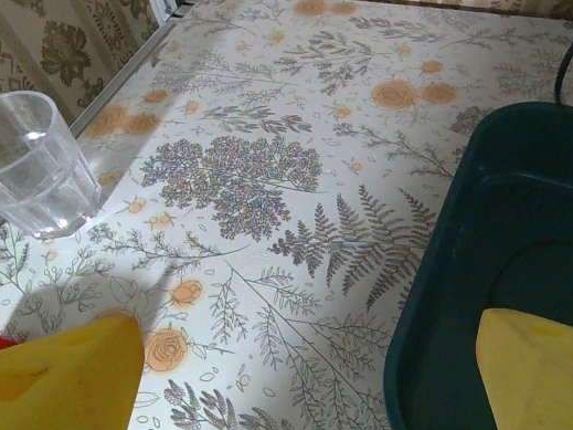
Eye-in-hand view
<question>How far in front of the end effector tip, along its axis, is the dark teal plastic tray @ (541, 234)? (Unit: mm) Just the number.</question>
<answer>178</answer>
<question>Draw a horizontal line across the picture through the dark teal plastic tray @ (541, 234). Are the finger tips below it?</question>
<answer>yes</answer>
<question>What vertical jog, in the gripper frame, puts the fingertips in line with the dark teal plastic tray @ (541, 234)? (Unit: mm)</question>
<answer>down 91</answer>
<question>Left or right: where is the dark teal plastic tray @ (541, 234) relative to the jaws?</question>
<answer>right</answer>
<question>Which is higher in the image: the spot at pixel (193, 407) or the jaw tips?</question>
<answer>the jaw tips</answer>
